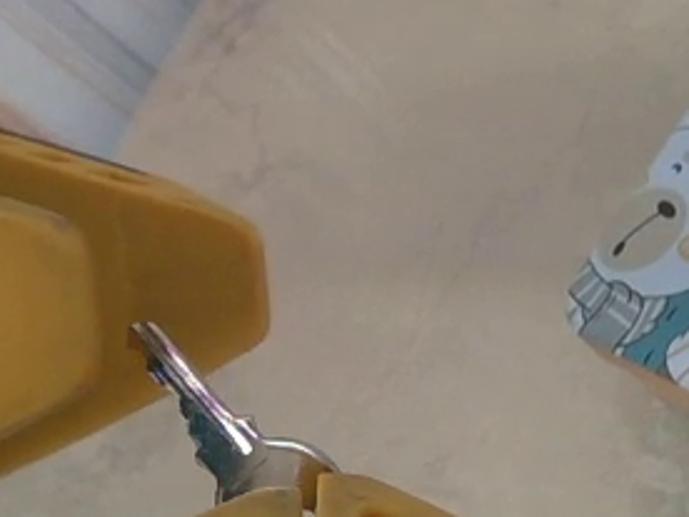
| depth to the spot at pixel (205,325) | 13.1 centimetres |
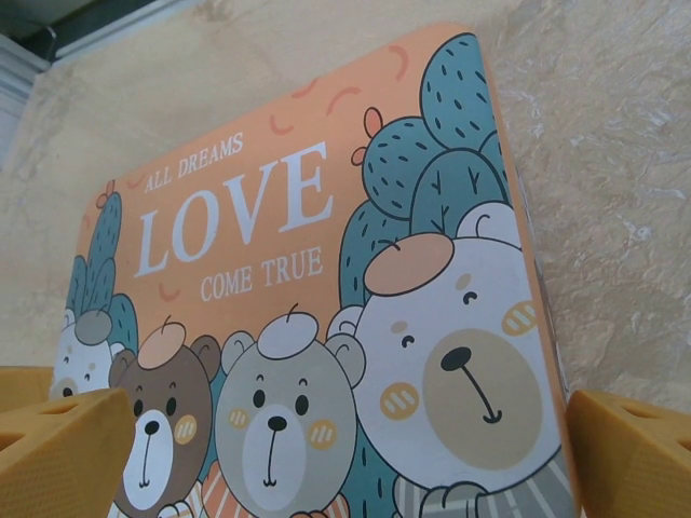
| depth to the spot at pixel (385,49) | 12.3 centimetres |
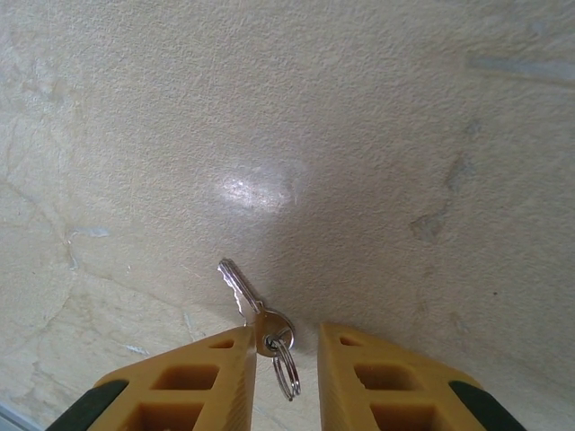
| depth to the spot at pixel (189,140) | 8.5 centimetres |
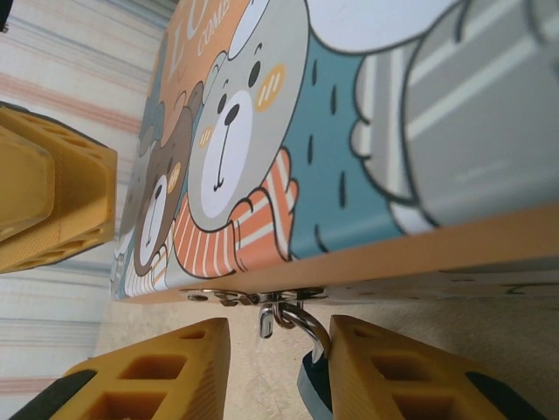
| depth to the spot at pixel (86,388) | 5.9 centimetres |
